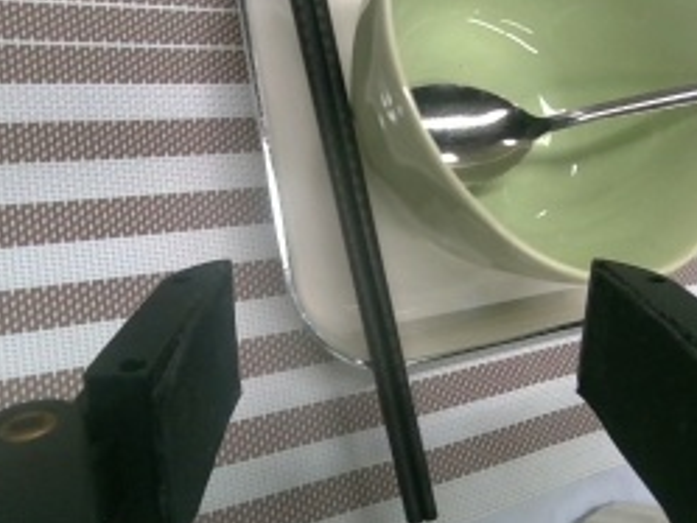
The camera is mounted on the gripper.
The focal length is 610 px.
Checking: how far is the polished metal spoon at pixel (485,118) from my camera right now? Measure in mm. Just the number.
183
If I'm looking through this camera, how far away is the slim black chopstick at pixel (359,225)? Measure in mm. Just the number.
174
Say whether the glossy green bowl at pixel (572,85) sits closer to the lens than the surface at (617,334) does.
no
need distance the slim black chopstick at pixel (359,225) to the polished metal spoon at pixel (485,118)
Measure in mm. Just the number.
51
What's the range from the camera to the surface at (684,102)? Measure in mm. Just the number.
183
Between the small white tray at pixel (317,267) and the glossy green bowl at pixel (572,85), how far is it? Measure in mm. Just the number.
113
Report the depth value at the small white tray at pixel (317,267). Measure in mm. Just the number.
189
